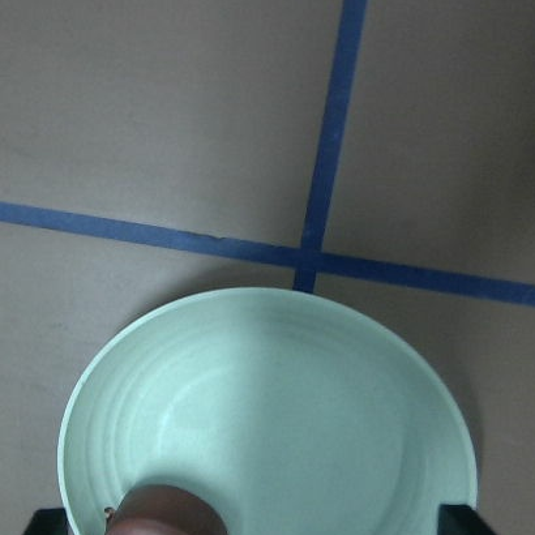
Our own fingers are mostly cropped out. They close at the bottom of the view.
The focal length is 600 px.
Question: By how much should the gripper move forward to bring its tips level with the plate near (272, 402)? Answer in meters. Leave out the unit.
Answer: 0.141

Question: Tell me the sideways distance I'd have to cover to line up with the plate. Answer in meters.
Answer: 0.022 to the right

